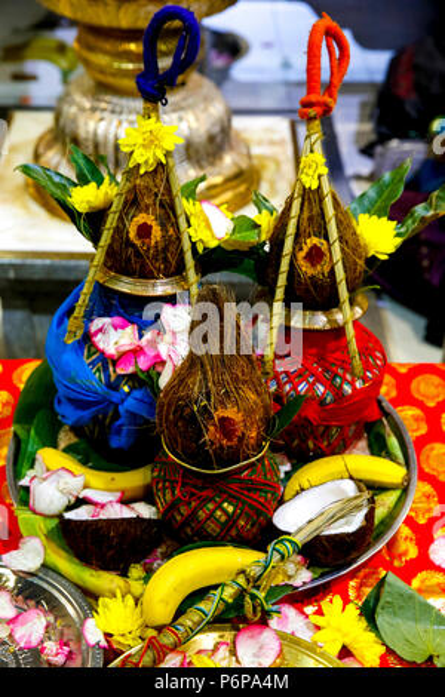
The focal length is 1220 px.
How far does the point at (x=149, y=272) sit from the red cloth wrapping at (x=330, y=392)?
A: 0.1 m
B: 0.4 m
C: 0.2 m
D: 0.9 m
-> C
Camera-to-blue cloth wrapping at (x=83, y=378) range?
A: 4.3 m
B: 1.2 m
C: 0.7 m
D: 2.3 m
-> B
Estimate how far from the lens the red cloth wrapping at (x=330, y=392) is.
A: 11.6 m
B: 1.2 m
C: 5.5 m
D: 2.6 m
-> B
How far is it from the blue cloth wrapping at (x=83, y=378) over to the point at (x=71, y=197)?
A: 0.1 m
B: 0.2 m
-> B
